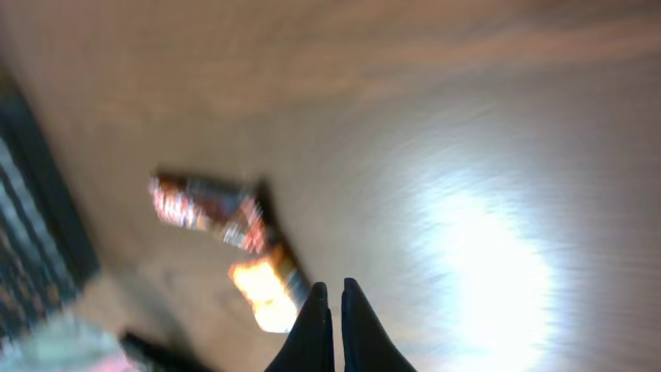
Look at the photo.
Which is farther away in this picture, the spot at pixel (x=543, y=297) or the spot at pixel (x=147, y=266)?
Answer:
the spot at pixel (x=147, y=266)
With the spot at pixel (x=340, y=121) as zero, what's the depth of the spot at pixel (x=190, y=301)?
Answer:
223 mm
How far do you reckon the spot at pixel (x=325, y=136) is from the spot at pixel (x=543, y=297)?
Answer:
164 mm
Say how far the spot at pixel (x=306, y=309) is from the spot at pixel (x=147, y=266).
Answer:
483 mm
